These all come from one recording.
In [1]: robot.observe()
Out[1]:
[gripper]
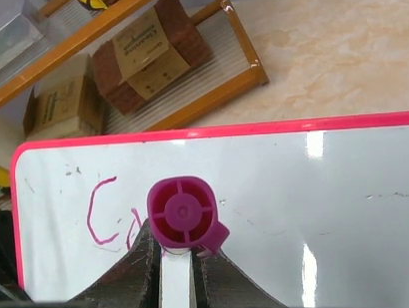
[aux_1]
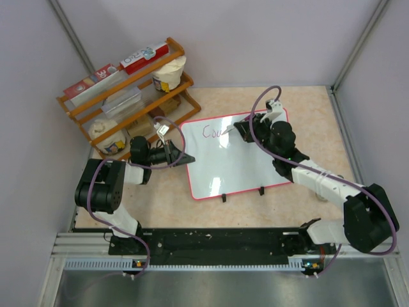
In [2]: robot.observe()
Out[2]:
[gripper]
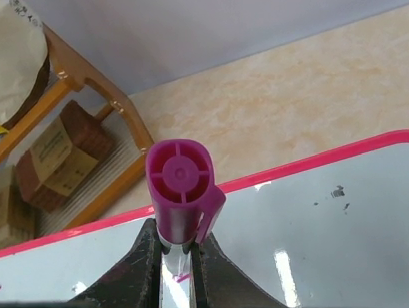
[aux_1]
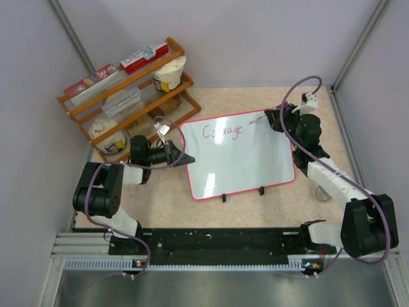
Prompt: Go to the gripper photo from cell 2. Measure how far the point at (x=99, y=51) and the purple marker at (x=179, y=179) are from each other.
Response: I'd say 24.0 inches.

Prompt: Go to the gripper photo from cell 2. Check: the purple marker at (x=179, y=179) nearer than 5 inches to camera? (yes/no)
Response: Yes.

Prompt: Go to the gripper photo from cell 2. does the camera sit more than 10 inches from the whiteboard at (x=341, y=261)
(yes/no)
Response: No.

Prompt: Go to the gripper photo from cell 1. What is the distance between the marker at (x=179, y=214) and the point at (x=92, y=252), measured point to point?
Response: Around 7.0 inches.

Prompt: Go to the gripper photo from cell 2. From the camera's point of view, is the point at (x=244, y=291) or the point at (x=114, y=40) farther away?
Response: The point at (x=114, y=40) is farther.

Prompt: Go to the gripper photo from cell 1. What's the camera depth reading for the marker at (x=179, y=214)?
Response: Somewhere near 4.1 inches.

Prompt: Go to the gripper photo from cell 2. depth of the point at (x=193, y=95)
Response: Depth: 22.7 inches.

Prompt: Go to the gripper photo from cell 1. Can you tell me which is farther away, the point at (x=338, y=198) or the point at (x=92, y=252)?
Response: The point at (x=92, y=252) is deeper.

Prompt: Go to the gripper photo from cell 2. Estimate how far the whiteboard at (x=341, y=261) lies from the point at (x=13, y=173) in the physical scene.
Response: My estimate is 22.9 inches.

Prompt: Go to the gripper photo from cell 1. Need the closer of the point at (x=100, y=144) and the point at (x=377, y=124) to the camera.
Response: The point at (x=377, y=124) is the nearer one.

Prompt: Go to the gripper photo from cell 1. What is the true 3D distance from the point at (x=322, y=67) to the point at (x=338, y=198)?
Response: I get 11.8 inches.

